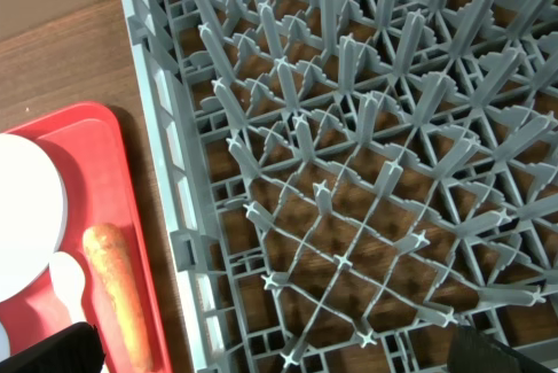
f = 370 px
Prompt: Scanning the photo from its right edge to its left, does the centre come before or after the carrot?
Response: before

Prompt: If this photo were cropped to just its right half, would most of the carrot survive the crop?
Response: no

